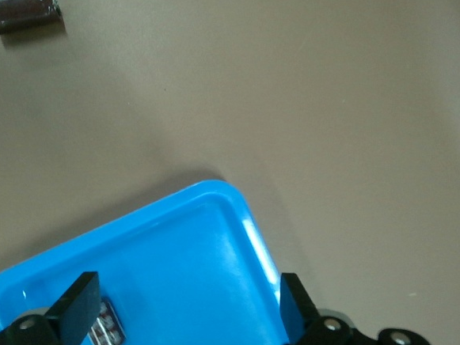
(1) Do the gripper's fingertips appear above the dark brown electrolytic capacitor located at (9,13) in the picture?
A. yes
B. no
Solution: B
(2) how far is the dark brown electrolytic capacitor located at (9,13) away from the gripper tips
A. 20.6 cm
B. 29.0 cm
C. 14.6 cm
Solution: B
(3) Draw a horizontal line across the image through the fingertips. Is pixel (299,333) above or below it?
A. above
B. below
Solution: B
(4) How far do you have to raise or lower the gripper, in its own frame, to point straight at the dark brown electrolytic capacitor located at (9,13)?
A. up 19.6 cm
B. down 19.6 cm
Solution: A
